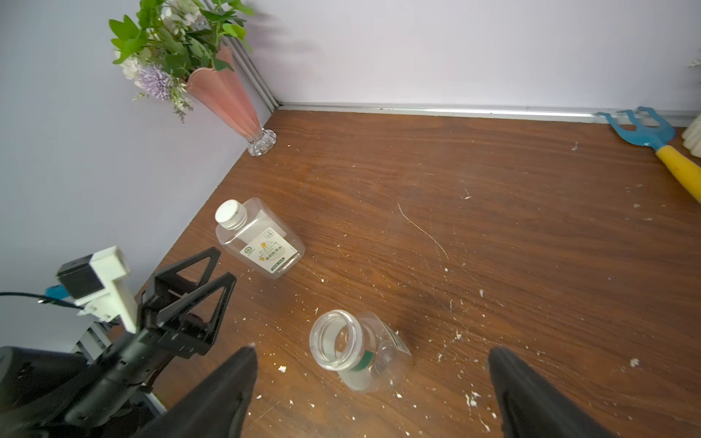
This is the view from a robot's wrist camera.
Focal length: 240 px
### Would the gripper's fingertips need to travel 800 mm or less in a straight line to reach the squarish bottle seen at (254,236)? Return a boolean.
true

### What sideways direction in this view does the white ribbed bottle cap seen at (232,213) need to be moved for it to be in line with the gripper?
right

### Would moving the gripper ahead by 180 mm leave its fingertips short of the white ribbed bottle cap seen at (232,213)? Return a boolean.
true

